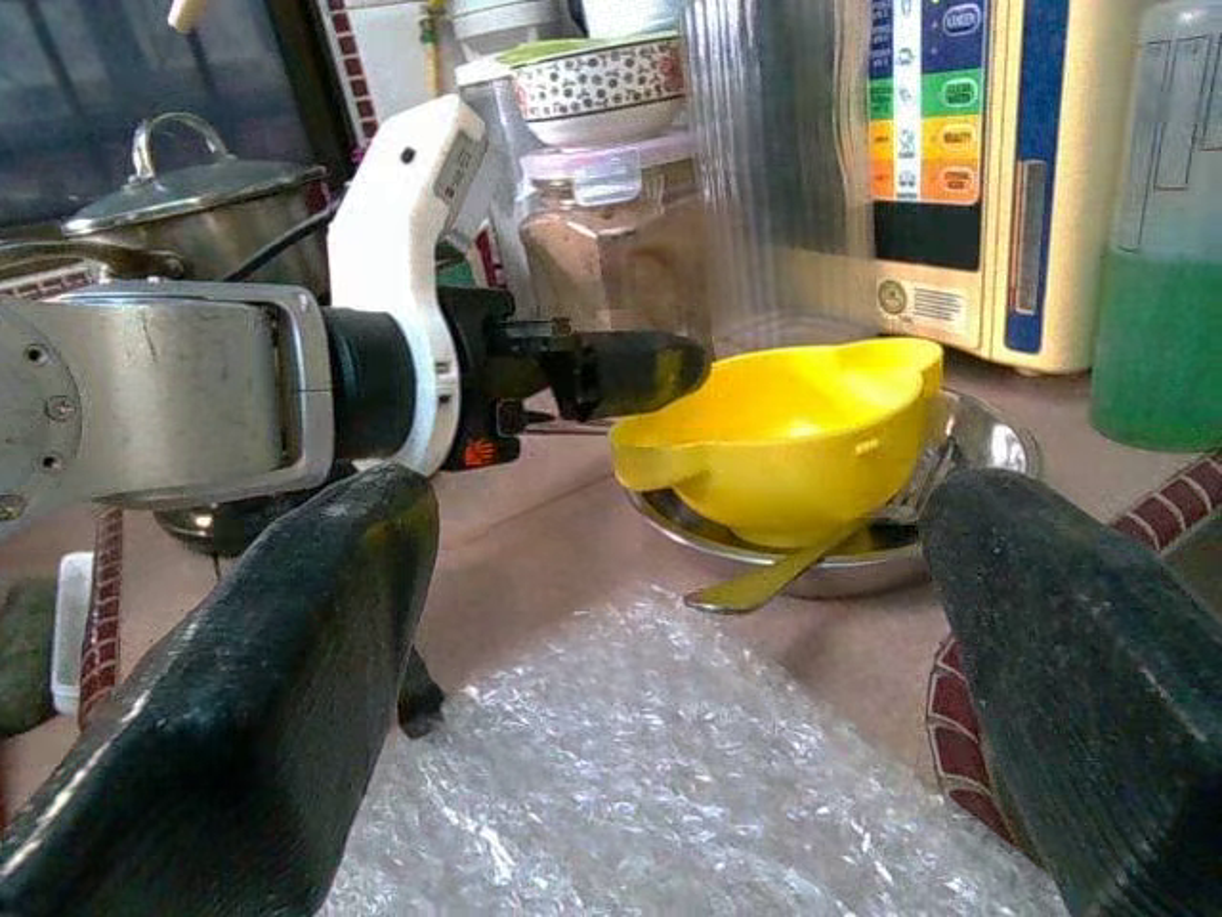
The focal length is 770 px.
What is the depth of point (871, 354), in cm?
32.9
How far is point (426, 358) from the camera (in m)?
0.216
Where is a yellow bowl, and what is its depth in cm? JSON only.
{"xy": [795, 440], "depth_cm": 26.0}
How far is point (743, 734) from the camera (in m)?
0.207
